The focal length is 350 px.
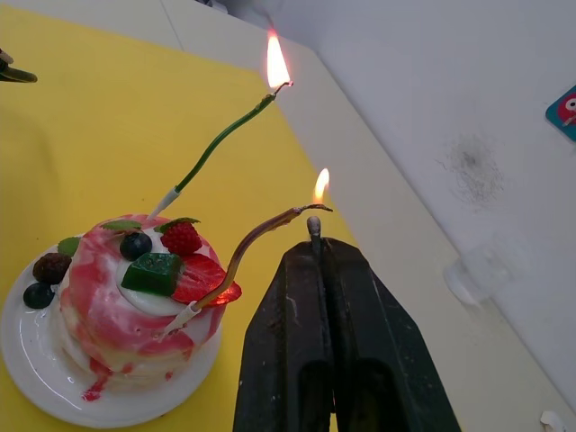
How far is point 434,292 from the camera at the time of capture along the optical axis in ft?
1.590

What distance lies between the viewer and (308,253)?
0.275 ft

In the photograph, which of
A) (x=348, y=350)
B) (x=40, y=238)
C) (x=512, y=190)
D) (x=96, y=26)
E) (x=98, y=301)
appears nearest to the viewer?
(x=348, y=350)

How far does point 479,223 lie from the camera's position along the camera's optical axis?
23.38 inches

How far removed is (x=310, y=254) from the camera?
3.28 inches

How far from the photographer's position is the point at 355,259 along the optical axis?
79 millimetres

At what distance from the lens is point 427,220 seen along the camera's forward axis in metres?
0.621

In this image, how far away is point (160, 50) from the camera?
1.508ft

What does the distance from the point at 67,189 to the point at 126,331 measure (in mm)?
155

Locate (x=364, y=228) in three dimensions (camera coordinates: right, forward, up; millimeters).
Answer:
(103, 480, -18)

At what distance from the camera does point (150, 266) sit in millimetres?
167

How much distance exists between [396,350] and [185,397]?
0.197 m

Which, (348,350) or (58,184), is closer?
(348,350)

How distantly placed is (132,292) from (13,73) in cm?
17.2

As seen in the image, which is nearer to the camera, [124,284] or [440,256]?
[124,284]

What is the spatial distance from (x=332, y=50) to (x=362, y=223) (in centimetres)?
50.4

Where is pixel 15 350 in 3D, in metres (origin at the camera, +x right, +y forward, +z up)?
(-0.142, 0.182, -0.071)

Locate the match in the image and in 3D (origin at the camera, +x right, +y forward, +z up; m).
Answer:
(314,226), at (0.007, 0.100, -0.003)
